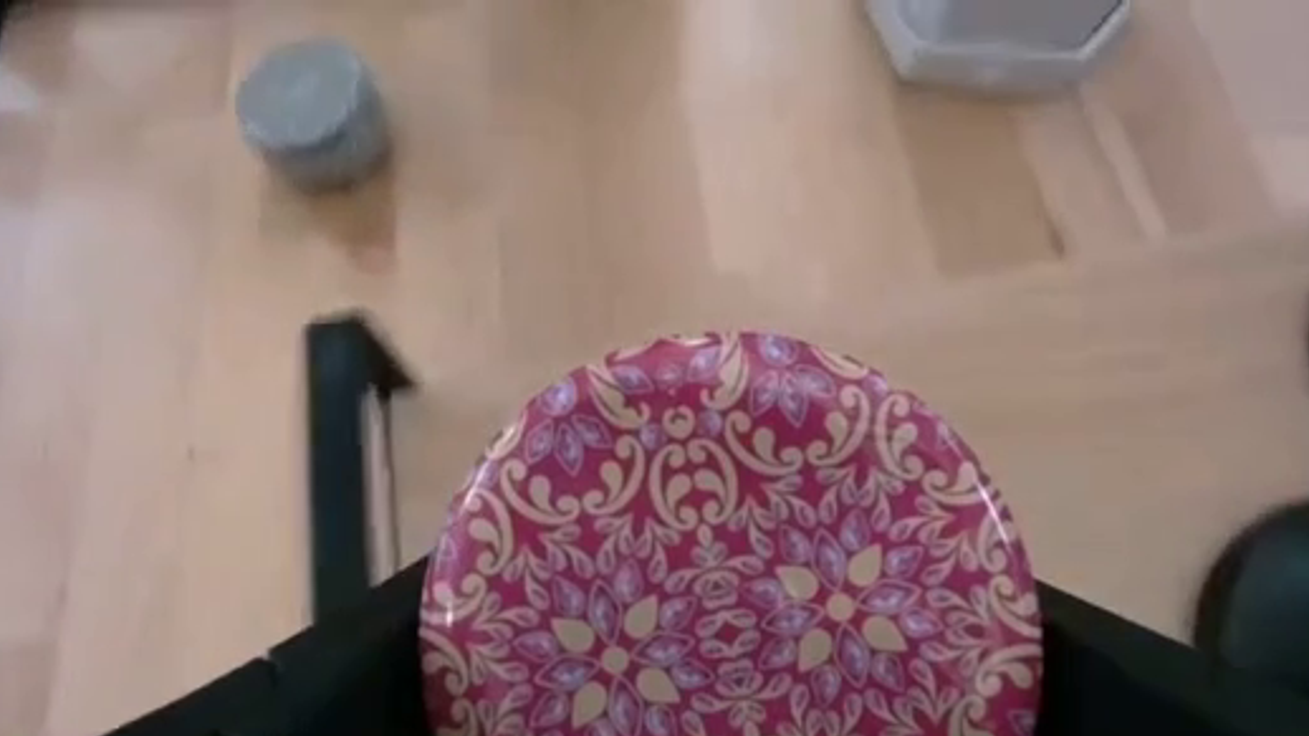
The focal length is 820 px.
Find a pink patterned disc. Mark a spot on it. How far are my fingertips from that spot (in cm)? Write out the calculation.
Where the fingertips would meet: pixel (721, 594), depth: about 10.9 cm
Pink patterned disc: pixel (731, 636), depth: about 8.0 cm
Ahead = object depth - fingertip depth = 8.0 - 10.9 = -2.9 cm
Right of the fingertips: about -0.2 cm
Down from the fingertips: about -0.1 cm
Distance = sqrt(ahead^2 + right^2 + down^2) = sqrt((-2.9)^2 + (-0.2)^2 + (-0.1)^2) = 2.9 cm
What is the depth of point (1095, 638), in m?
0.079
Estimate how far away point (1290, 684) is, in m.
0.133
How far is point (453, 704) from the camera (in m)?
0.080
